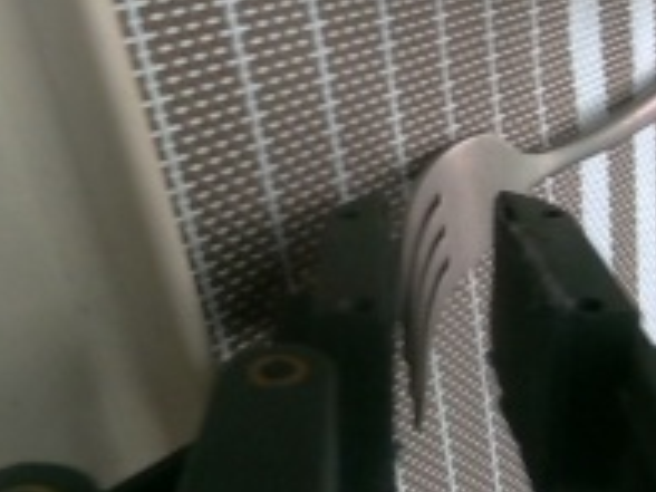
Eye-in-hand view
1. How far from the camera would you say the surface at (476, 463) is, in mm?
Roughly 148 mm from the viewpoint.
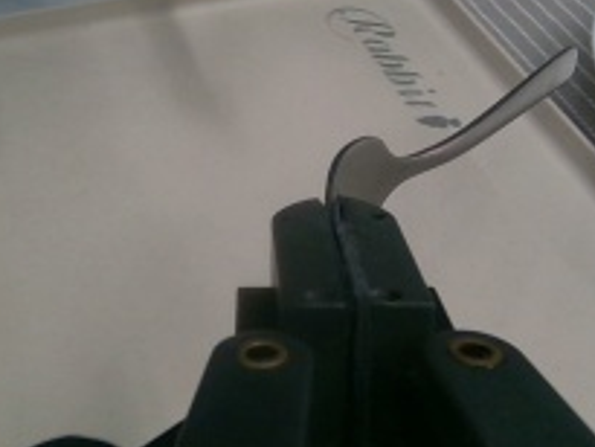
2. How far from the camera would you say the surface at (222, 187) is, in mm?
Roughly 263 mm from the viewpoint.
